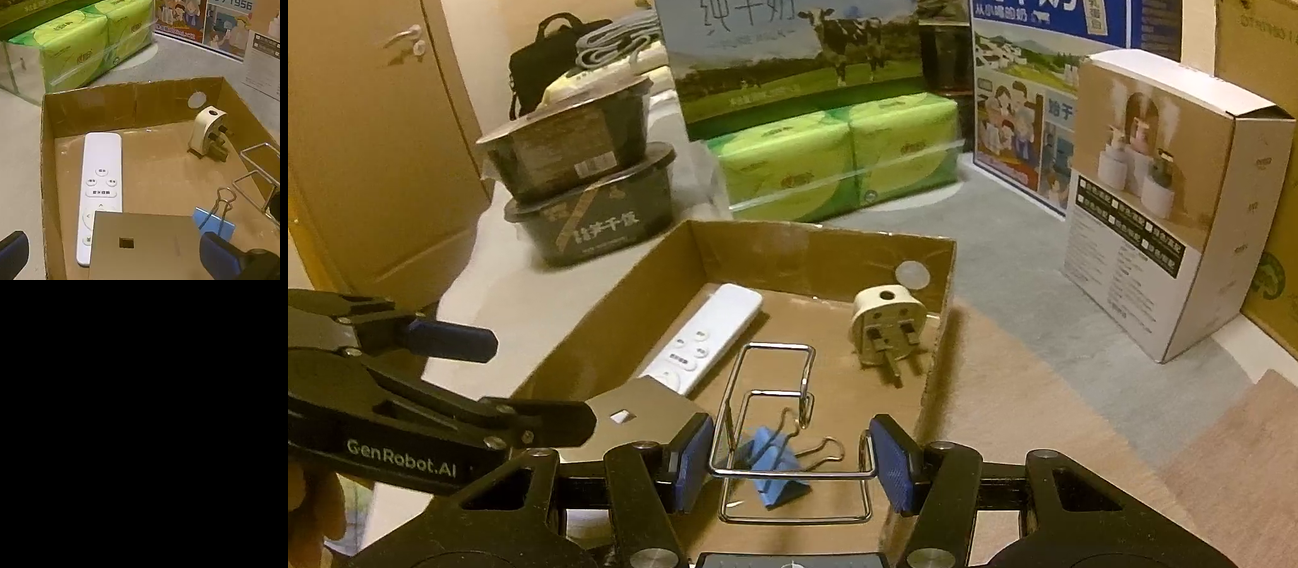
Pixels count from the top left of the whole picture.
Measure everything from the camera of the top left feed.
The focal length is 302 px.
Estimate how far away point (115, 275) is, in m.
0.185
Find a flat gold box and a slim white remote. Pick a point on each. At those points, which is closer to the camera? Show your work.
Flat gold box: pixel (149, 249), depth ≈ 21.1 cm
Slim white remote: pixel (101, 189), depth ≈ 27.9 cm
Comparison: 21.1 < 27.9
Closer to the camera: flat gold box
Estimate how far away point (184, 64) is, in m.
0.481
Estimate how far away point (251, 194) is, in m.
0.289
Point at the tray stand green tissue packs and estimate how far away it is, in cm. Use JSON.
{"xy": [82, 40], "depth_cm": 37.8}
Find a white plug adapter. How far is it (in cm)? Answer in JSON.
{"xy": [207, 131], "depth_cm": 29.6}
